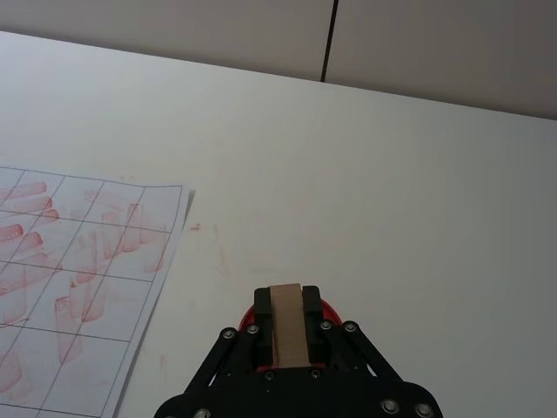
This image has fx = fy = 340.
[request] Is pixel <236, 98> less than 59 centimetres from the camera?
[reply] yes
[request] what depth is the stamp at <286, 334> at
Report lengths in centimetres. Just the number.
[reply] 15.2
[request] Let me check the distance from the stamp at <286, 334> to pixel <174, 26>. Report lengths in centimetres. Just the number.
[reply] 36.0
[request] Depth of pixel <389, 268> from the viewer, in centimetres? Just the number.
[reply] 24.9
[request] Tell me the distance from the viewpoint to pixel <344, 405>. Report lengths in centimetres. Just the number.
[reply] 9.6
